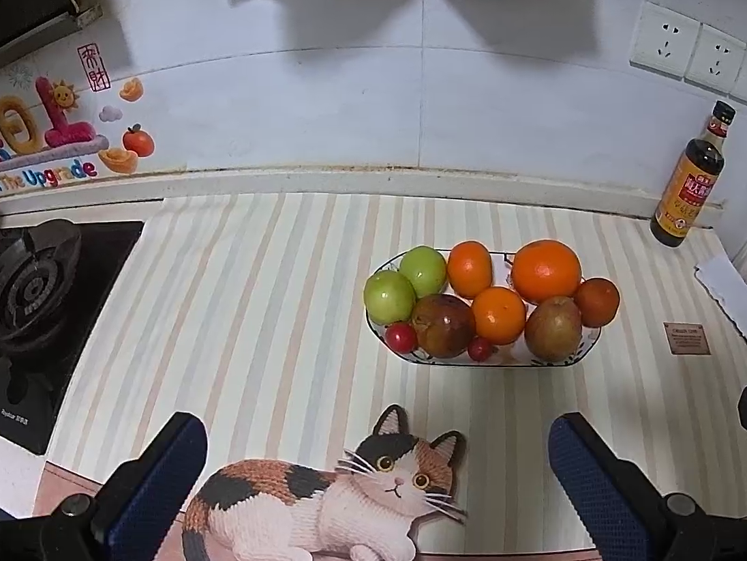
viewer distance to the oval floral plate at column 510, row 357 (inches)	17.0
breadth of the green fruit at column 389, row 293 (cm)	5.3
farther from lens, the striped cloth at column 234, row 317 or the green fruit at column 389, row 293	striped cloth
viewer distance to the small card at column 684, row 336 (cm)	44.5
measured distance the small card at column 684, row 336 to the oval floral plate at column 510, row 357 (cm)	26.9
